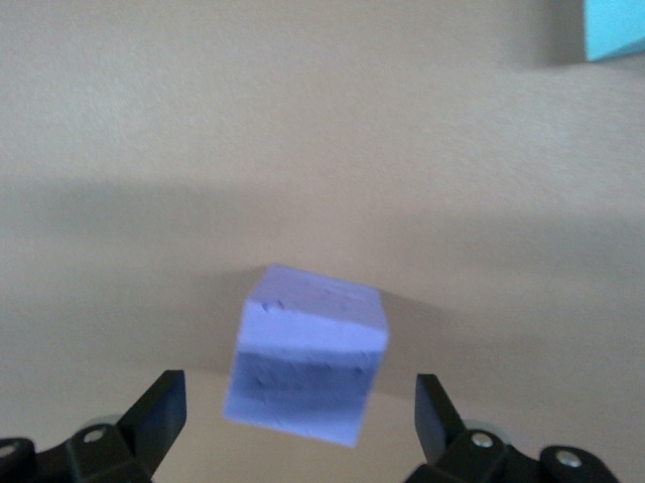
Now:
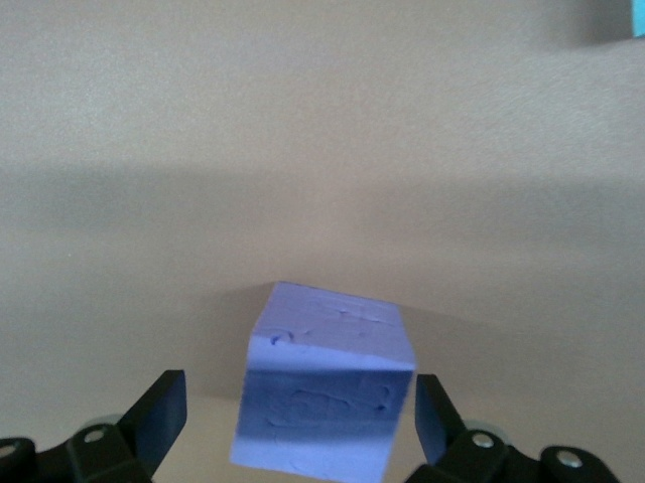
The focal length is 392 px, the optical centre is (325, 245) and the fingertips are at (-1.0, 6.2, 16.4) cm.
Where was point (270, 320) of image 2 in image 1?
[263, 291]
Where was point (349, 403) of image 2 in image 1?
[329, 366]
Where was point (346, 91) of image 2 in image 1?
[339, 96]
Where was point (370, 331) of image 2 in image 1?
[352, 306]
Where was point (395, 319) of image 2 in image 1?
[375, 299]
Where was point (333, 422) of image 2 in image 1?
[315, 383]
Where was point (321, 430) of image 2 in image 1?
[305, 390]
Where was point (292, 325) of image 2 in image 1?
[283, 296]
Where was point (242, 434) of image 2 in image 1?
[234, 391]
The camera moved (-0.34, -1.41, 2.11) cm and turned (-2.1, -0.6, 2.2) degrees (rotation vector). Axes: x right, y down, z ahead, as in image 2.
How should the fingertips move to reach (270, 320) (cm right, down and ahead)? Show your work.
In image 1: (263, 291)
Lens distortion: small
Without the rotation = (263, 291) rotated by (2.1, 0.6, -2.2) degrees = (269, 279)
Disparity in y = 279 - 320 = -41 px
Pixels from centre = 279 - 245 = 34 px
Depth = (focal length * move down - pixels from centre * move ahead) / disparity = (392 * (-1.41) - 34 * 2.11) / (-41) = (-552.72 - 71.74) / (-41) = -624.46 / (-41) = 15.2 cm
Right of the camera = (x - centre x) * depth / focal length = (270 - 325) * 15.2 / 392 = -2.1 cm
Down from the camera = (y - centre y) * depth / focal length = (320 - 245) * 15.2 / 392 = 2.9 cm
From the fingertips = (right, down, depth) - fingertips = (-2.1, 2.9, 15.2) - (-1.0, 6.2, 16.4) = (-1.1, -3.3, -1.2) cm
Between the fingers? no
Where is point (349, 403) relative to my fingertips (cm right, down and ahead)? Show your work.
In image 1: (329, 366)
Lens distortion: small
Without the rotation = (329, 366) rotated by (2.1, 0.6, -2.2) degrees = (337, 350)
Disparity in y = 350 - 403 = -53 px
Pixels from centre = 350 - 245 = 105 px
Depth = (focal length * move down - pixels from centre * move ahead) / disparity = (392 * (-1.41) - 105 * 2.11) / (-53) = (-552.72 - 221.55) / (-53) = -774.27 / (-53) = 14.6 cm
Right of the camera = (x - centre x) * depth / focal length = (349 - 325) * 14.6 / 392 = 0.9 cm
Down from the camera = (y - centre y) * depth / focal length = (403 - 245) * 14.6 / 392 = 5.9 cm
From the fingertips = (right, down, depth) - fingertips = (0.9, 5.9, 14.6) - (-1.0, 6.2, 16.4) = (1.9, -0.3, -1.8) cm
Between the fingers? yes
